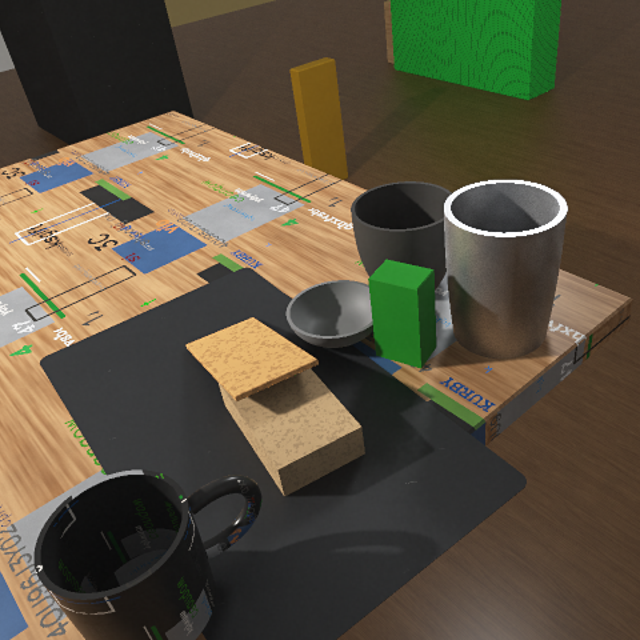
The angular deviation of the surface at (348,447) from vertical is 0 degrees.
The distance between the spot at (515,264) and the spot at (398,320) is 0.096 m.
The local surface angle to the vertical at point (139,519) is 2 degrees.
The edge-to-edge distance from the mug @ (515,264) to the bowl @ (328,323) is 0.053 m.
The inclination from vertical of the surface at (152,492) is 1 degree.
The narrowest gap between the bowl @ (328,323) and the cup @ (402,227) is 0.011 m.
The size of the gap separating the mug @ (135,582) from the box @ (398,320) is 0.170 m.
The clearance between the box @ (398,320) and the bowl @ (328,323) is 0.004 m.
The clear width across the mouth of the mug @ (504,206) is 0.077 m.
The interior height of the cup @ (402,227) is 0.076 m.
